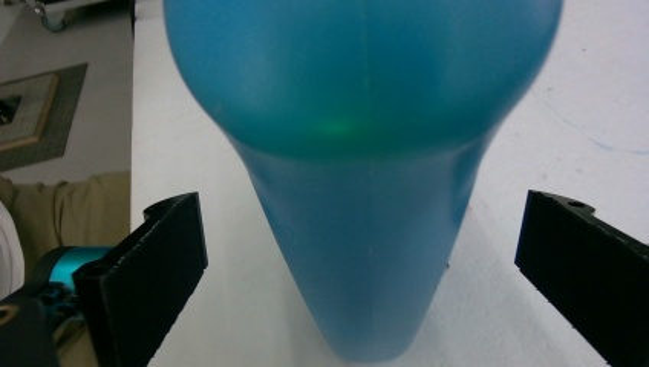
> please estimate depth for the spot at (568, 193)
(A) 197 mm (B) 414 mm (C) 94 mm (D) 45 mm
(A)
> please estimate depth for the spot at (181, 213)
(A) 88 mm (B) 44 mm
(A)
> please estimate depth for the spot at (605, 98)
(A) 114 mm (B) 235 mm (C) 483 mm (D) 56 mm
(B)
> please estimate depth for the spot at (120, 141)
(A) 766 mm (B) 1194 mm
(B)
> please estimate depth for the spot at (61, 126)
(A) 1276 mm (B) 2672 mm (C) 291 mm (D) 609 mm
(A)
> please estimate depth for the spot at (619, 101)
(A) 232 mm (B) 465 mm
(A)
